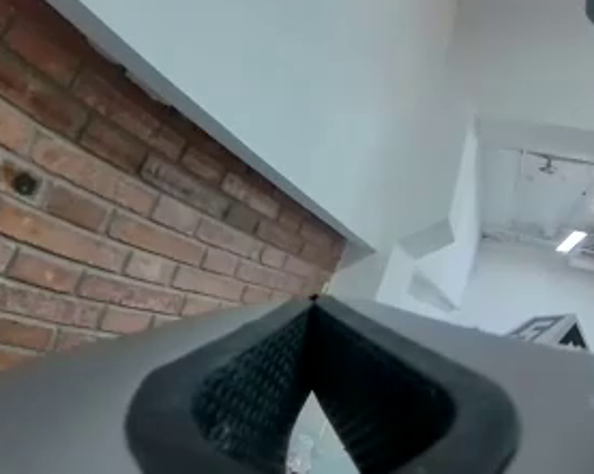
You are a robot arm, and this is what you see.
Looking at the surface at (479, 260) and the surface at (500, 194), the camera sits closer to the surface at (500, 194).
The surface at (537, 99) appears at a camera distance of 112 centimetres.
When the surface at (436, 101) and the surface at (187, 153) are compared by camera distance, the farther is the surface at (436, 101).
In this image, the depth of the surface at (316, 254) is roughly 117 centimetres.
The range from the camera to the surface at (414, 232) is 121 centimetres.
